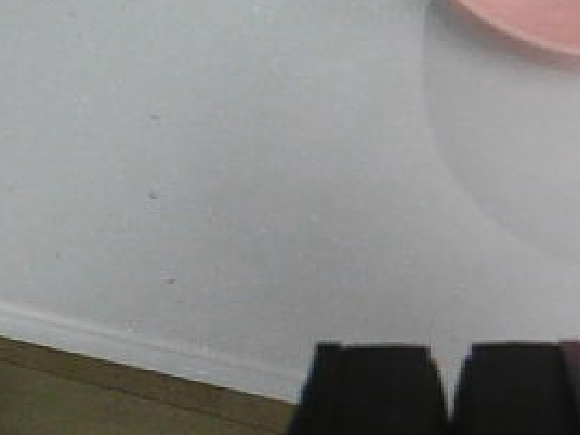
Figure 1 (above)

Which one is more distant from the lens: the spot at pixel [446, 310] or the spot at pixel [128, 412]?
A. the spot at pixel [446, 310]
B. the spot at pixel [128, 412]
B. the spot at pixel [128, 412]
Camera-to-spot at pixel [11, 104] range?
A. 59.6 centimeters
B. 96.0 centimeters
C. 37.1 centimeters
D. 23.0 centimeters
C. 37.1 centimeters
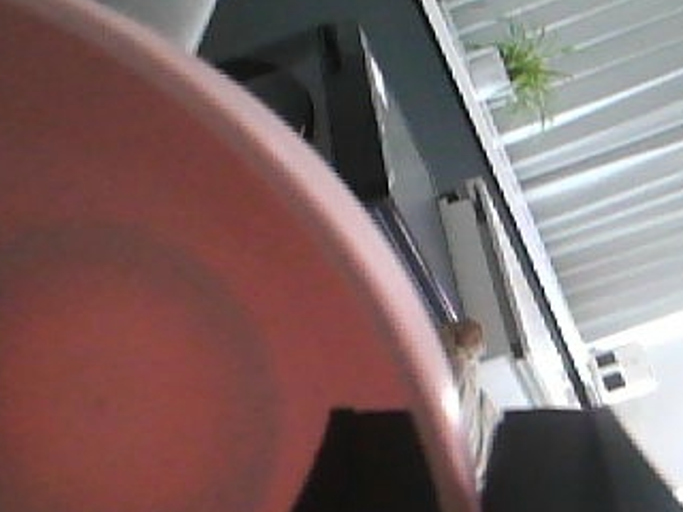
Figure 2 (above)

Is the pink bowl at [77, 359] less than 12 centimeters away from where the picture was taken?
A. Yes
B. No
B. No
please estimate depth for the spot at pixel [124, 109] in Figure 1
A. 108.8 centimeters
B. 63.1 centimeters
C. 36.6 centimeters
C. 36.6 centimeters
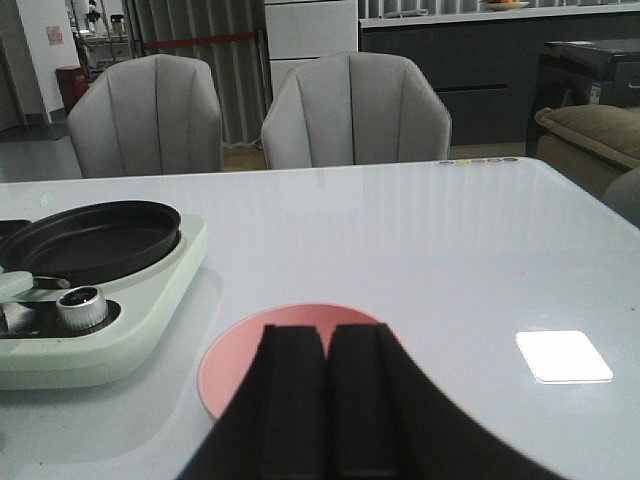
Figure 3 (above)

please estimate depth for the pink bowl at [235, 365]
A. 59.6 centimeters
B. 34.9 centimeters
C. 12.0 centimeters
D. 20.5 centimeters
B. 34.9 centimeters
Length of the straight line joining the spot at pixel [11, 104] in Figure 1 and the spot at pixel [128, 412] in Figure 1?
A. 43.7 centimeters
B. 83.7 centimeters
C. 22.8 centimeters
B. 83.7 centimeters
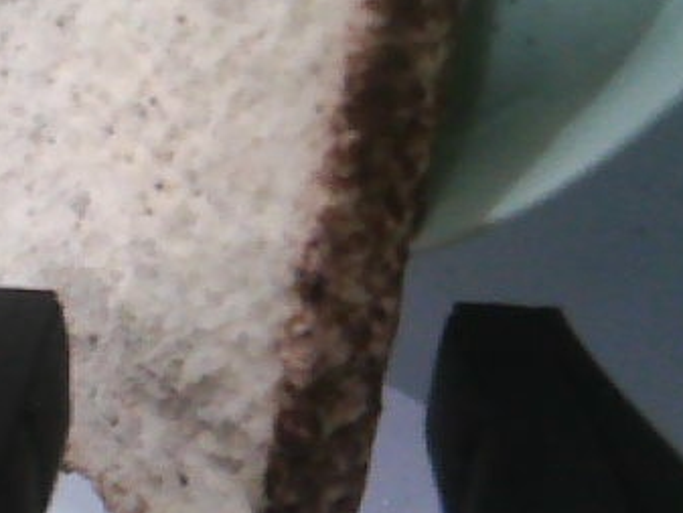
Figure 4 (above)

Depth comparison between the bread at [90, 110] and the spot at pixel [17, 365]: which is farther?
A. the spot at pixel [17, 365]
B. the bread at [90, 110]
B. the bread at [90, 110]
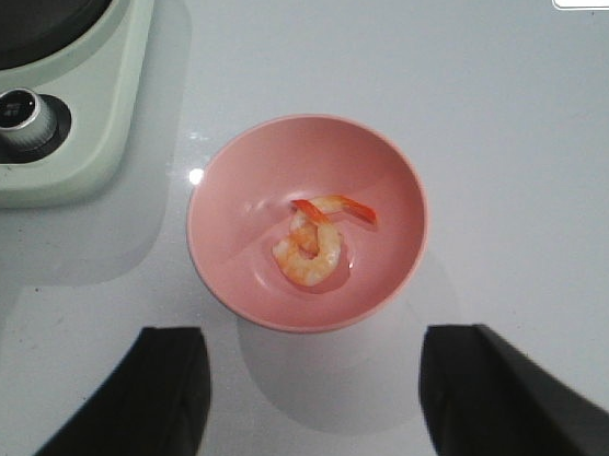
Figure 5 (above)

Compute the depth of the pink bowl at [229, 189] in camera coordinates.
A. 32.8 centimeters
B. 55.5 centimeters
A. 32.8 centimeters
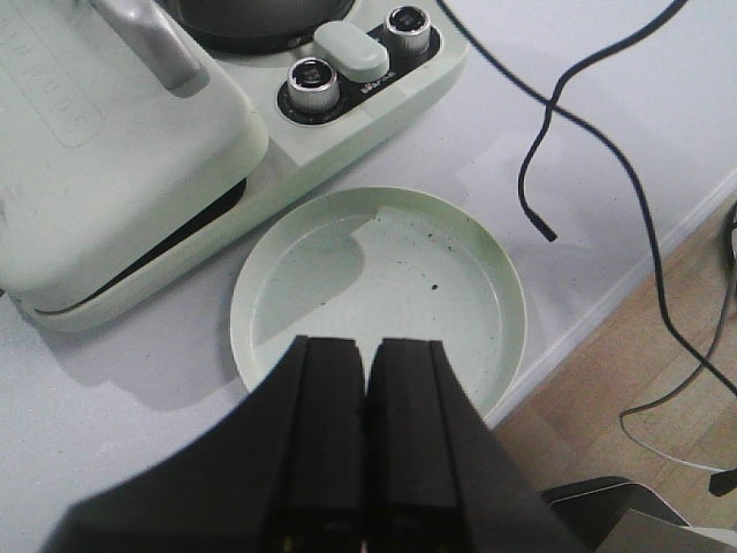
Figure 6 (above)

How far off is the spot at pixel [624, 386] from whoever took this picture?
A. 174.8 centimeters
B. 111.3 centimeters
B. 111.3 centimeters
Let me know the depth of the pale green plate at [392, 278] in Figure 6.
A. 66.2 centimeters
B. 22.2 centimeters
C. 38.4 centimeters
C. 38.4 centimeters
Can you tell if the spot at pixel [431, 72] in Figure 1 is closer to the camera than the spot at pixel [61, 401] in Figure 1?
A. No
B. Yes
B. Yes
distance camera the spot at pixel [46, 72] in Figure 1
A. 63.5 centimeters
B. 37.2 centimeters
B. 37.2 centimeters
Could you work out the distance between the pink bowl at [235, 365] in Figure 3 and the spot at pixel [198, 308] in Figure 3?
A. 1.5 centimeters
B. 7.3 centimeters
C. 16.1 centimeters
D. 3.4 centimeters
C. 16.1 centimeters
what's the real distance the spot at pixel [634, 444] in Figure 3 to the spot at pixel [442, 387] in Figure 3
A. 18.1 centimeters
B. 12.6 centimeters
B. 12.6 centimeters
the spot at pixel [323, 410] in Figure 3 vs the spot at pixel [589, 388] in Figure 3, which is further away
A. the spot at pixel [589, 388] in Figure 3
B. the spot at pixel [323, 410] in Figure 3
A. the spot at pixel [589, 388] in Figure 3
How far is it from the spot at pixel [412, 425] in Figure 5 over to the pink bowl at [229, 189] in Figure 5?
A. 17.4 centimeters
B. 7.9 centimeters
A. 17.4 centimeters
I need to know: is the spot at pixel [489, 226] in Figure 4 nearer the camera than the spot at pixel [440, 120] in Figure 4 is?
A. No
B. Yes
A. No
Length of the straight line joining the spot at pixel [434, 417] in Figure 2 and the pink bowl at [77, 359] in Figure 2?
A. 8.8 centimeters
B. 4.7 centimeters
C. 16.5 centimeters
A. 8.8 centimeters
